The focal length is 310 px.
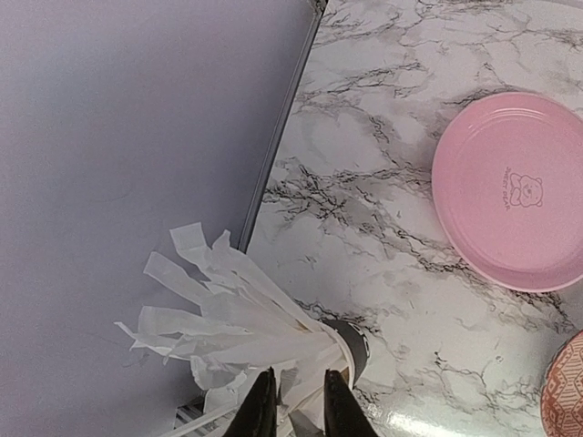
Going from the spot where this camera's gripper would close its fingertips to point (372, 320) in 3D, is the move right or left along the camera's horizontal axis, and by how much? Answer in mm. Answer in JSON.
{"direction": "right", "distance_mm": 75}

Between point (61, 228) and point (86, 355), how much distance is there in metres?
0.144

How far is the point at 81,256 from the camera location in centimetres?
24.6

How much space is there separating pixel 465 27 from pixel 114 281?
20.56 inches

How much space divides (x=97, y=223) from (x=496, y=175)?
39.6 centimetres

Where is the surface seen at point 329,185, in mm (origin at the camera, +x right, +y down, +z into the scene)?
(37, -45, 351)

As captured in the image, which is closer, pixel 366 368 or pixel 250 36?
pixel 366 368

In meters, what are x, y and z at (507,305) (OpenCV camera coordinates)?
(0.200, 0.076, 0.239)

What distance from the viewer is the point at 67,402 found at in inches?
9.37

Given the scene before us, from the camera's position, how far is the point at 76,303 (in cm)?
24.6

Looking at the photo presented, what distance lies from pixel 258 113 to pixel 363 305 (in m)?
0.290

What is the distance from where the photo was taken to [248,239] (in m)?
0.394

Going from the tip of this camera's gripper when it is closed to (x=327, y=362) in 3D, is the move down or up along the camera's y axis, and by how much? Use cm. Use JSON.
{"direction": "down", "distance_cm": 4.1}

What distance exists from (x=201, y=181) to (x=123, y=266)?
0.138 meters

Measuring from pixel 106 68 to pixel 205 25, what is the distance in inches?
5.39

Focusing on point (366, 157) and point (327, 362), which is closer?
point (327, 362)

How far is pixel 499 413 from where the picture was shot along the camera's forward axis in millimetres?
215

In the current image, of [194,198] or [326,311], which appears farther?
[194,198]

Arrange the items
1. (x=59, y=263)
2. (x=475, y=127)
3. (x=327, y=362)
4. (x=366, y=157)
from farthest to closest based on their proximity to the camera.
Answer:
(x=366, y=157)
(x=475, y=127)
(x=59, y=263)
(x=327, y=362)

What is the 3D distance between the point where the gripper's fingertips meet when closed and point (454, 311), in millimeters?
228

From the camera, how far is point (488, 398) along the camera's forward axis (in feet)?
0.740

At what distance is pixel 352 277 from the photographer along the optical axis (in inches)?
12.48

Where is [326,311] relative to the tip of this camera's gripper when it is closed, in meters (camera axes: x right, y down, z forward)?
(0.030, 0.041, 0.229)

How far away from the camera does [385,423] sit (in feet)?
0.868

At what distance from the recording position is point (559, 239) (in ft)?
0.722

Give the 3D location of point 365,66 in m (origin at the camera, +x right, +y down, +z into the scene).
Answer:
(0.089, -0.206, 0.360)

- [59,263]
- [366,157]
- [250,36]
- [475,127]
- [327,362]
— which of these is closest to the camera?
[327,362]
